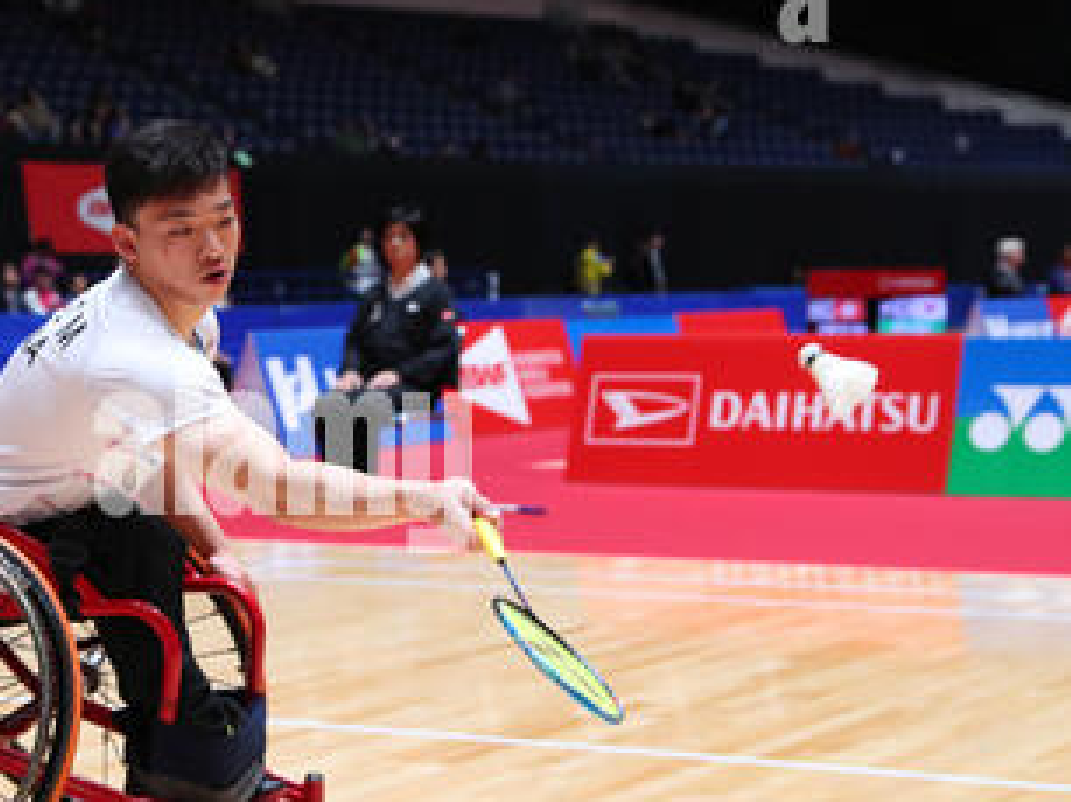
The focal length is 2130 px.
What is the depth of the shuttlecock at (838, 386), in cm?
518.4
